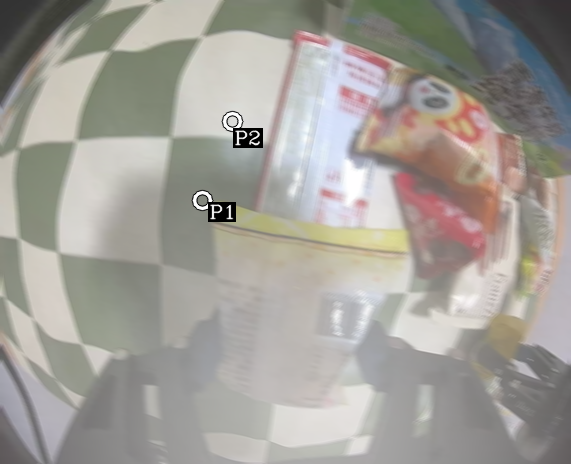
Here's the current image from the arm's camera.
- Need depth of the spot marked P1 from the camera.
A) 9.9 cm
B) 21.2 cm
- A)
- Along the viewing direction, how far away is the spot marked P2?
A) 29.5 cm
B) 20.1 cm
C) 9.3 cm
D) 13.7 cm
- C)
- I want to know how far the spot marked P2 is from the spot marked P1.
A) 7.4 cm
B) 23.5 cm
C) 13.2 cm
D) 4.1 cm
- D)
